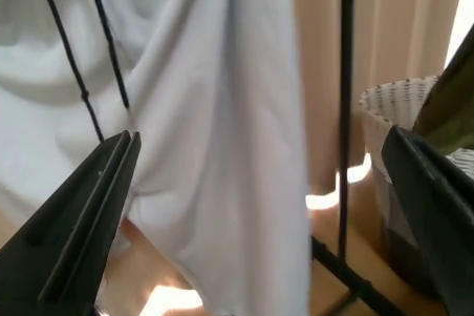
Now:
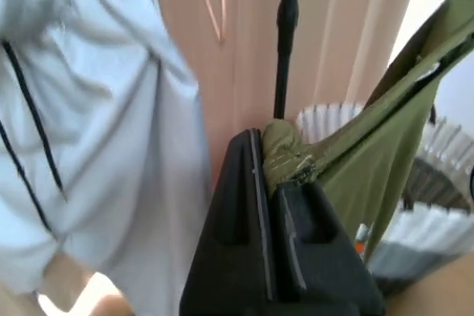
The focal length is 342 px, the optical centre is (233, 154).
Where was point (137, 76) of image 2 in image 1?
out of view
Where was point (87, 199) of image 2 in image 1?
[155, 135]
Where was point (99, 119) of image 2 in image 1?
[169, 6]
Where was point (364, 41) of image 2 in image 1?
[423, 16]
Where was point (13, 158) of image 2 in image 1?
[76, 83]
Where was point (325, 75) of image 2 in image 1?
[385, 54]
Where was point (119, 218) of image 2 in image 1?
[189, 165]
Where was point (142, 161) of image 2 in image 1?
[217, 66]
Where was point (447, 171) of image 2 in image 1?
out of view
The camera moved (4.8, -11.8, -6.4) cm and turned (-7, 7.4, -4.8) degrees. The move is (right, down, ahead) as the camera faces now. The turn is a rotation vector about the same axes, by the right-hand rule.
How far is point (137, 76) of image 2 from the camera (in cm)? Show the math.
In image 1: out of view, so can't triangulate
Depth ≈ 26.1 cm
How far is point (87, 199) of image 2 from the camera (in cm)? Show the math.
In image 1: (155, 135)
Lens distortion: small
Corrected for the turn = (155, 135) rotated by (7, -7.4, 4.8) degrees = (109, 82)
Shift in y = 82 - 199 = -117 px
Pixels from centre = 82 - 154 = -72 px
Depth = (focal length · move down - pixels from centre · move ahead) / shift = (342 · (-11.8) - (-72) · (-6.4)) / (-117) = (-4035.6 - 460.8) / (-117) = -4496.4 / (-117) = 38.4 cm
